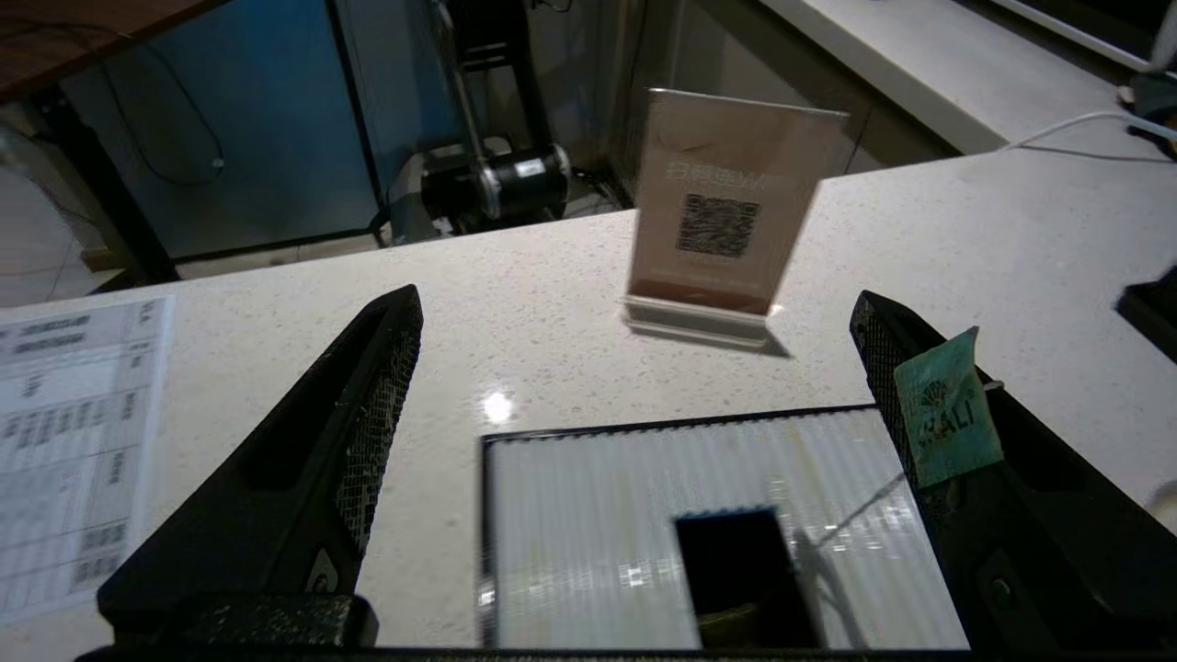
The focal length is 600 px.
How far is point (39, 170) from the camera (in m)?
1.243
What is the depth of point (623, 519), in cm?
16.2
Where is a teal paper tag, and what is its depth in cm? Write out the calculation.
Pixel: (954, 439)
Endpoints: (934, 347), (961, 473)
Size in the image = √((961 − 934)² + (473 − 347)²) = 129 px
Real size ≈ 2.0 cm
Depth = focal length × real size ÷ size in the image = 600 × 2.0 ÷ 129 = 9.3 cm
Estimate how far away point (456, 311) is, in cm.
41.7
